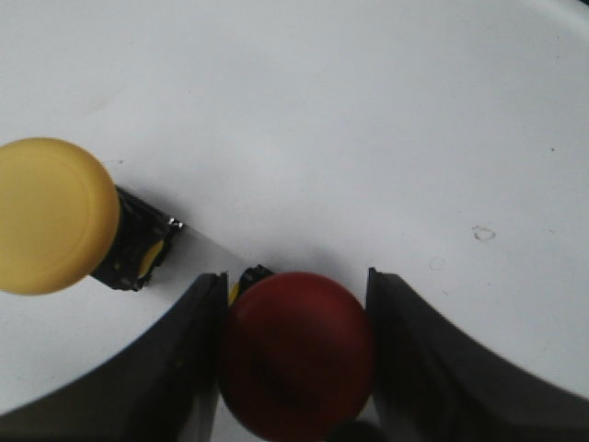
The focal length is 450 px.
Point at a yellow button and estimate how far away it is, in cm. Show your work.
Pixel: (60, 209)
Endpoints: (59, 140), (59, 289)
Size in the image = 289 - 140 = 149 px
True size: about 3.6 cm
Depth = focal length * true size / size in the image = 450 * 3.6 / 149 = 10.9 cm
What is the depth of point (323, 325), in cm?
10.7
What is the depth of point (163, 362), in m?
0.077
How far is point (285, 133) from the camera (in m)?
0.192
